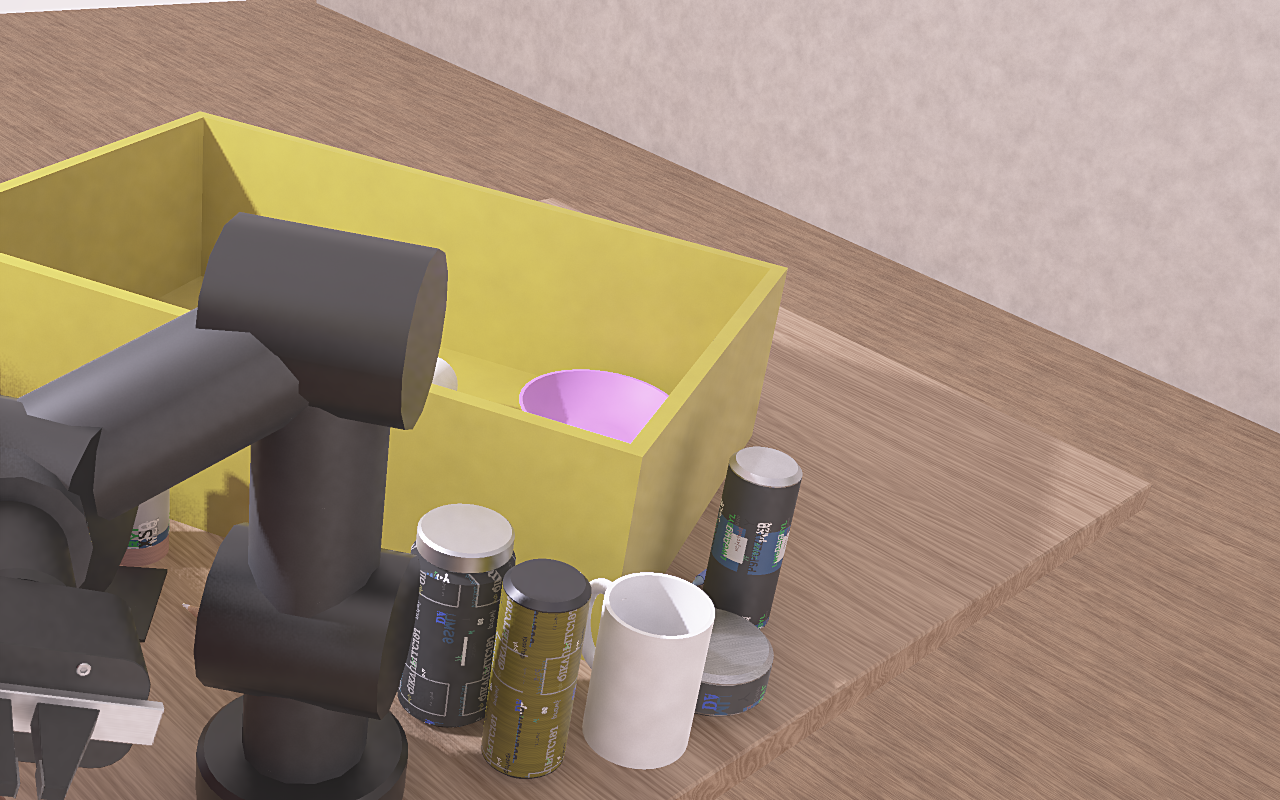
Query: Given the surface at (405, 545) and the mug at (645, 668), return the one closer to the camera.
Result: mug at (645, 668)
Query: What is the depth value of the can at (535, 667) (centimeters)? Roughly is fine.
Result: 86
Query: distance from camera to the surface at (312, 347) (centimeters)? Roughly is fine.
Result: 68
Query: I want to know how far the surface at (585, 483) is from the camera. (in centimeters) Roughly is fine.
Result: 96
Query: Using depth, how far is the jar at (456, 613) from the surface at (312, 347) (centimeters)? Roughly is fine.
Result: 26
